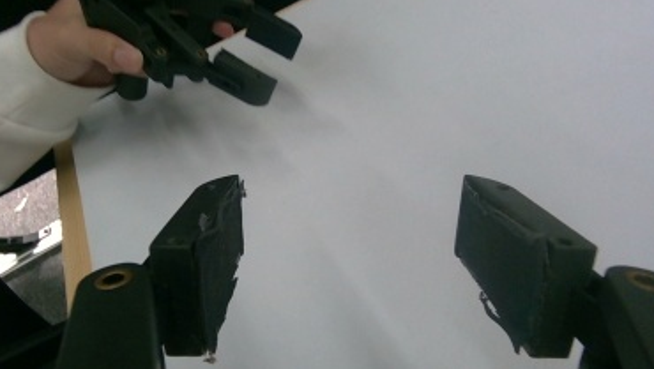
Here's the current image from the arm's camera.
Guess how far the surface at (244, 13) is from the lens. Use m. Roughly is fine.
~0.27m
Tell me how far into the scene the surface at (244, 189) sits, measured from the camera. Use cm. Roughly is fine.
~26cm
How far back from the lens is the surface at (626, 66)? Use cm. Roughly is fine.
~26cm
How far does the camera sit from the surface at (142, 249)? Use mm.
~247mm
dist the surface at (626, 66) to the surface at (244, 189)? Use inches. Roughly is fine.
~11in
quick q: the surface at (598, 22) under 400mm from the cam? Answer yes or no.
yes
